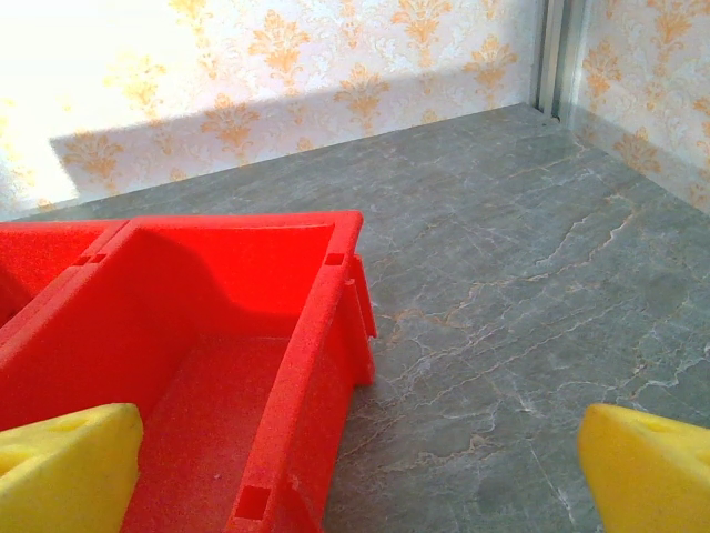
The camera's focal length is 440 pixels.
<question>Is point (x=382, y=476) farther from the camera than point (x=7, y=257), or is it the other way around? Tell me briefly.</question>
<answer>Point (x=7, y=257), it's more distant.</answer>
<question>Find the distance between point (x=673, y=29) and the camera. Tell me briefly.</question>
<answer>Depth: 0.330 m.</answer>
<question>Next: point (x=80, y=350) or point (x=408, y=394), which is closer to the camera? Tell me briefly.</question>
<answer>Point (x=80, y=350) is nearer the lens.</answer>
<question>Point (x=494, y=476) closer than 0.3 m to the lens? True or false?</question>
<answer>True.</answer>
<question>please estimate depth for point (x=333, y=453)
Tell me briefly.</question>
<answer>Approximately 0.177 m.</answer>
